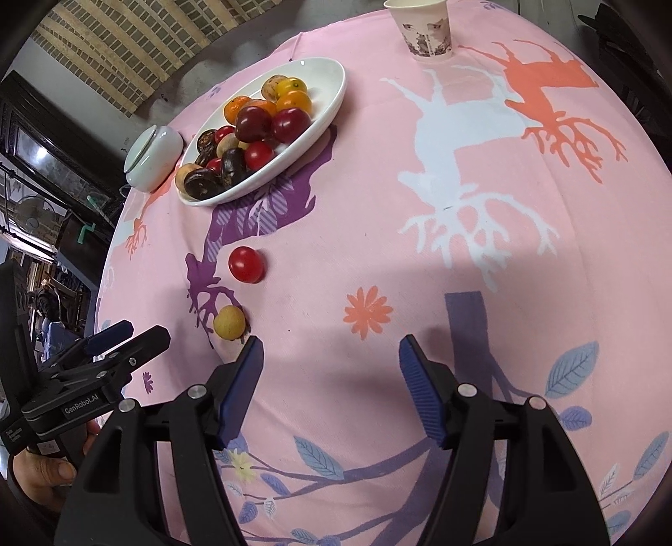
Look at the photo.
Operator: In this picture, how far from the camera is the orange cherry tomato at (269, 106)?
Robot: 23.1 cm
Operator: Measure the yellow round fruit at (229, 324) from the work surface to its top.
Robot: 2.1 cm
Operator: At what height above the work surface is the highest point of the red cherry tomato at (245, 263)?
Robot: 2.3 cm
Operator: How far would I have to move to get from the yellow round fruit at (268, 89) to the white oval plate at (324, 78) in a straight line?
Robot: 7.4 cm
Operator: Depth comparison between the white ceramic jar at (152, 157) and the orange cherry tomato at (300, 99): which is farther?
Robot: the white ceramic jar
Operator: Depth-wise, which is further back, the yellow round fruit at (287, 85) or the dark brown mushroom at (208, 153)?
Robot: the dark brown mushroom
